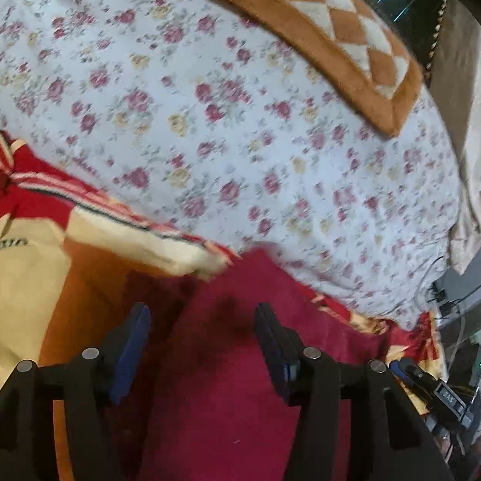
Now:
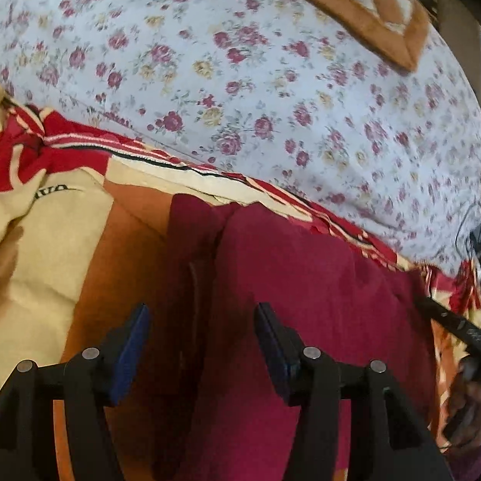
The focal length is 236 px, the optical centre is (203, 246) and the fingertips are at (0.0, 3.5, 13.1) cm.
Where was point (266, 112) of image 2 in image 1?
[235, 177]
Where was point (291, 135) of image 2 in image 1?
[257, 202]
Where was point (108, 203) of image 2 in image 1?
[66, 266]
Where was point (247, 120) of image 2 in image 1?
[213, 184]
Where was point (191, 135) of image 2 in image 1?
[155, 193]
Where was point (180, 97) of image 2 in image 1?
[150, 153]
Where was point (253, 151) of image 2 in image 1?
[215, 216]
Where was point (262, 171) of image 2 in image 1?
[222, 236]
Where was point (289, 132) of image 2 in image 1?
[255, 199]
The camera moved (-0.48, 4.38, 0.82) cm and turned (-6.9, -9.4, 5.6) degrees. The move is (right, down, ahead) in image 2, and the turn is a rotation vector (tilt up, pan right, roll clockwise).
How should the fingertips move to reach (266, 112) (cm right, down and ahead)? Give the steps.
In image 1: (235, 177)
Lens distortion: too large to triangulate
Depth by eye ≈ 25.6 cm
Right of the camera ≈ 8.0 cm
Down from the camera ≈ -17.0 cm
Offset = (right, down, depth) - fingertips = (8.0, -17.0, 25.6) - (0.0, 3.5, 13.1) = (8.0, -20.5, 12.5) cm
Would the fingertips close on that exact spot? no
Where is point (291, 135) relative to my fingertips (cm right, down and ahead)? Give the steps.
In image 1: (257, 202)
Lens distortion: too large to triangulate
Depth by eye ≈ 27.0 cm
Right of the camera ≈ 11.5 cm
Down from the camera ≈ -14.6 cm
Offset = (right, down, depth) - fingertips = (11.5, -14.6, 27.0) - (0.0, 3.5, 13.1) = (11.5, -18.1, 13.9) cm
Would the fingertips close on that exact spot? no
